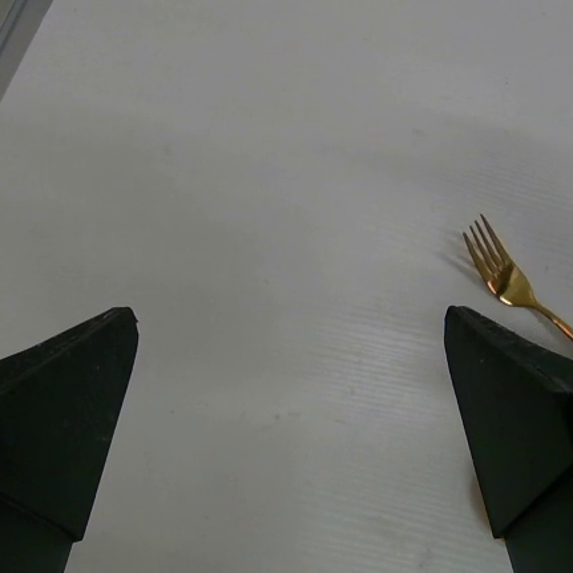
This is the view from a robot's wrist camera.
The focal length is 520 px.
depth reading for the gold fork: 299 millimeters.
side shift to align with the gold fork: 119 millimeters to the right.
